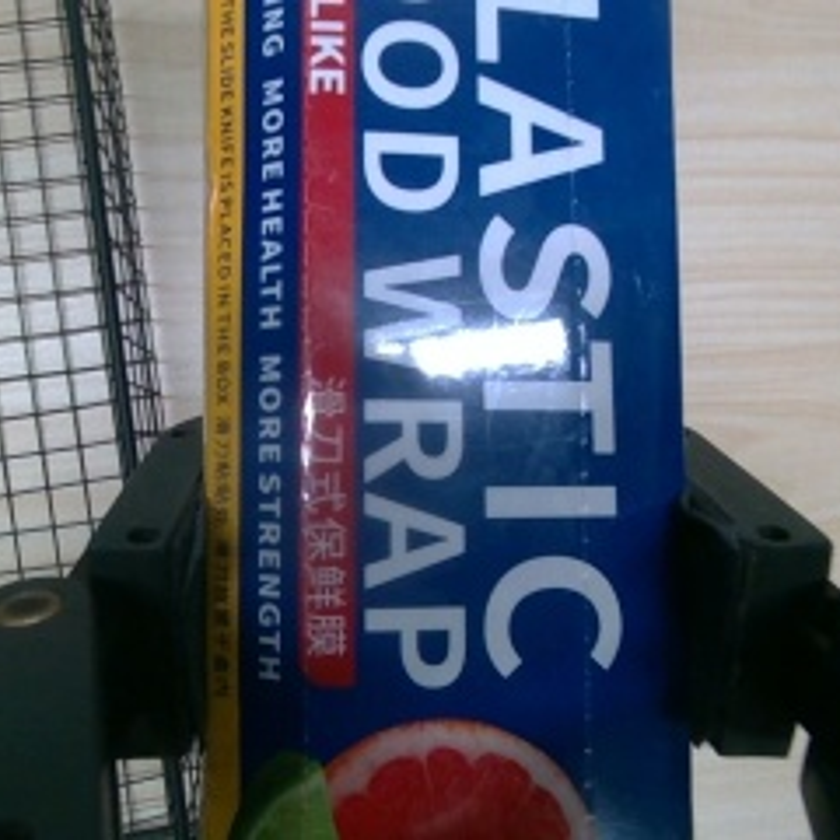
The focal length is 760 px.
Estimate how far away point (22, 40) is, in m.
0.257
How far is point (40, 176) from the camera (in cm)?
25.8
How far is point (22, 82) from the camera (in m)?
0.257
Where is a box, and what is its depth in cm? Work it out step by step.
Pixel: (446, 351)
Opposite edges: (208, 420), (680, 420)
Size in the image = 680 - 208 = 472 px
Real size ≈ 4.9 cm
Distance = focal length * real size / size in the image = 760 * 4.9 / 472 = 7.9 cm
